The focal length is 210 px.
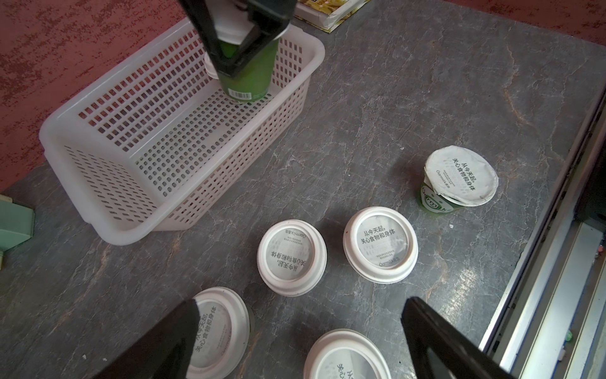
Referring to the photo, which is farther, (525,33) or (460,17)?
(460,17)

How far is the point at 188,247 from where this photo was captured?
309 millimetres

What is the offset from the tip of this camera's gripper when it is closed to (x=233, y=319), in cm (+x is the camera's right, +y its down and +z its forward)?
(-6.2, 6.2, 9.9)

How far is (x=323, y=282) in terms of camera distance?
0.27 meters

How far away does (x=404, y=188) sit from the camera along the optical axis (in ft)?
1.02

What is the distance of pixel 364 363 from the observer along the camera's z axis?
0.17 meters

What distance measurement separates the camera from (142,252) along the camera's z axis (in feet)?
1.03

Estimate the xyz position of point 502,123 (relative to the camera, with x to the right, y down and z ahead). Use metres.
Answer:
(0.317, -0.096, 0.335)

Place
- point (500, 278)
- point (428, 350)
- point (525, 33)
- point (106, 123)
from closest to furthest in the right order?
point (428, 350), point (500, 278), point (106, 123), point (525, 33)

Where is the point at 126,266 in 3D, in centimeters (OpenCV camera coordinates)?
(-25.5, 10.6, 30.9)

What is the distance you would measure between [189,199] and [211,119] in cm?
20.0

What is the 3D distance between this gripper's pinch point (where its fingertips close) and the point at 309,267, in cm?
11.3

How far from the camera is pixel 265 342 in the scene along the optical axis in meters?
0.25

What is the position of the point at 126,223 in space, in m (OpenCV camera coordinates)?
(-0.196, 0.037, 0.239)

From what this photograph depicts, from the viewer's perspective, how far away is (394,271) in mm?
194

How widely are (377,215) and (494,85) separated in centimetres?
35.1

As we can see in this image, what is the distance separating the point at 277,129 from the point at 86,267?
34.4 centimetres

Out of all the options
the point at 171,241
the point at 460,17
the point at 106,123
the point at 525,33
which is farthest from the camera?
the point at 460,17

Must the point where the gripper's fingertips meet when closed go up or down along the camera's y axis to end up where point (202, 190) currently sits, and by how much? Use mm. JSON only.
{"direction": "up", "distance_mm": 48}

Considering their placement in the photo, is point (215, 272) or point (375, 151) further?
point (375, 151)

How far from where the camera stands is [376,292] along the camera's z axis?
0.852 feet

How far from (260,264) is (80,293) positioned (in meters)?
0.29

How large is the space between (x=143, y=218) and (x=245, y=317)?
18.2 centimetres

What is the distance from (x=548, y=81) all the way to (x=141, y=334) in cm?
71.3

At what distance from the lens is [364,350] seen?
0.17 m

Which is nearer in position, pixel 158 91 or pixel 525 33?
pixel 158 91

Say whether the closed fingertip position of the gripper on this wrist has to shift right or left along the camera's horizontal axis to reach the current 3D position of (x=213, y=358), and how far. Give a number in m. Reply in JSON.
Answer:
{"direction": "left", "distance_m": 0.079}
